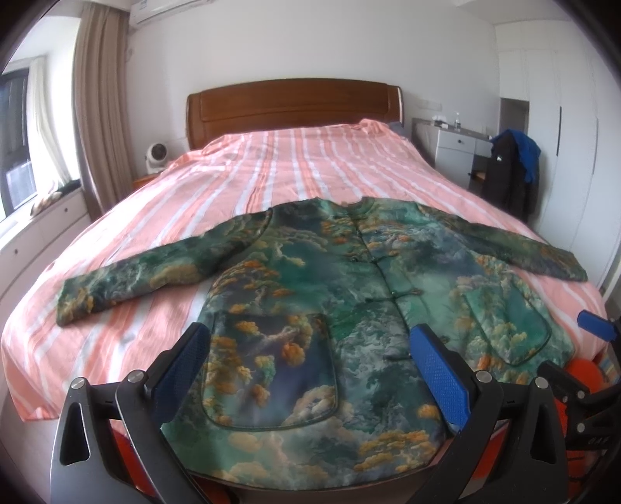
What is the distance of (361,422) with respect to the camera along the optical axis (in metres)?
0.182

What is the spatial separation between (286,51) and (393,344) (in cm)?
224.0

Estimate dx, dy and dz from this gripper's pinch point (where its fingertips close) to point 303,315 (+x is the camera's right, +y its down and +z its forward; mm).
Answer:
(-6, 38, 161)

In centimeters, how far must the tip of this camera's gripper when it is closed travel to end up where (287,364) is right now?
13.3

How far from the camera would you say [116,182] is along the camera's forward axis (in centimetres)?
159.8

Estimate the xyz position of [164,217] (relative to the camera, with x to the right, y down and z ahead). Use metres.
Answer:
(-0.433, -0.118, 0.622)

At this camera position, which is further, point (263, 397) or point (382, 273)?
point (382, 273)

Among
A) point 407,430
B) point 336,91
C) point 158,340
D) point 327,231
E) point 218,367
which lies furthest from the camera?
point 336,91

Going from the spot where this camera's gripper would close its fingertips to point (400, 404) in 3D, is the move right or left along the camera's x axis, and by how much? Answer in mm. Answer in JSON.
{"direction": "right", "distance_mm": 91}

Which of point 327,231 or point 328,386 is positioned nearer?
point 328,386

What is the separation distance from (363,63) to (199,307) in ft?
7.369

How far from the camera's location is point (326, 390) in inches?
8.26

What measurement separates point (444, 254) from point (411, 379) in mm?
276

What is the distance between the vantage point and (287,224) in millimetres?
503

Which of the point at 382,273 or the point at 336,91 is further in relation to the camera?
the point at 336,91

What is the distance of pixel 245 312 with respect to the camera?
11.46 inches

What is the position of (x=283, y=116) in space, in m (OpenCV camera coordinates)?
(-0.201, -1.142, 1.704)

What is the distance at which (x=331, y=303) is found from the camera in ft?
1.028

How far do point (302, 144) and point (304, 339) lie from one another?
4.882 ft

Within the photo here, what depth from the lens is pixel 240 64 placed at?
1.508 metres

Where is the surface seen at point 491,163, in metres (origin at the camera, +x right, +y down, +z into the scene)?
(1.441, -0.732, 1.365)

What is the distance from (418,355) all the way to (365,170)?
1.093 meters

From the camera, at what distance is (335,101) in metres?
1.667

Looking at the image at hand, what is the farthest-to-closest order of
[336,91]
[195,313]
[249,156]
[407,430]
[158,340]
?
1. [336,91]
2. [249,156]
3. [195,313]
4. [158,340]
5. [407,430]

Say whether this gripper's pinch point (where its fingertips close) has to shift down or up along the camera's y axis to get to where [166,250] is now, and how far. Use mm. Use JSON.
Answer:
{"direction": "up", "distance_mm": 48}

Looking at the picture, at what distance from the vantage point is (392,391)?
7.94 inches

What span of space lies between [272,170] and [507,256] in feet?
3.286
